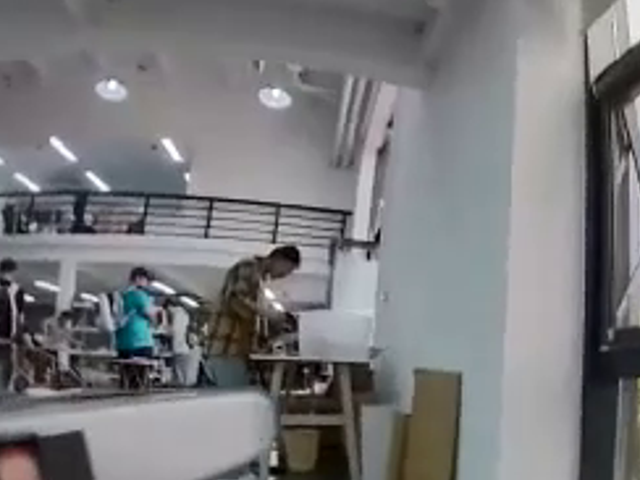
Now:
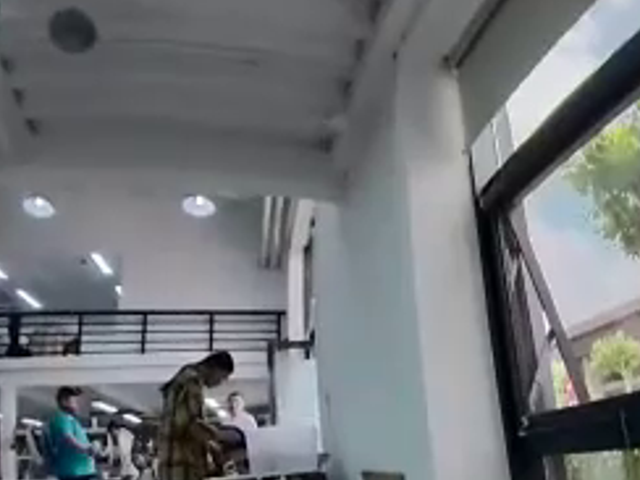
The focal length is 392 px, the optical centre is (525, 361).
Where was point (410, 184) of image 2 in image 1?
[516, 65]
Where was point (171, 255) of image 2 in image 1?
[242, 149]
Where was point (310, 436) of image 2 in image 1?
[364, 328]
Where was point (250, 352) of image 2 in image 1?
[313, 248]
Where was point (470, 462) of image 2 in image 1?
[542, 372]
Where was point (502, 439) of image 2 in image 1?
[580, 352]
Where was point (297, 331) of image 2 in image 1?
[362, 231]
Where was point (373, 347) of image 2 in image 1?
[447, 239]
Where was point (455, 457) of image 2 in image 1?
[526, 362]
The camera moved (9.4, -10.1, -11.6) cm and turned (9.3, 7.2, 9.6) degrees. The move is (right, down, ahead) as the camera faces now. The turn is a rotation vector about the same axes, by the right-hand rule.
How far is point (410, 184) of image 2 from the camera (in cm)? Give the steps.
In image 1: (516, 65)
Lens distortion: too large to triangulate
Depth by eye ≈ 119.3 cm
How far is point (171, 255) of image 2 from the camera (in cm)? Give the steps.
In image 1: (242, 149)
Lens distortion: too large to triangulate
Depth by eye ≈ 515.4 cm
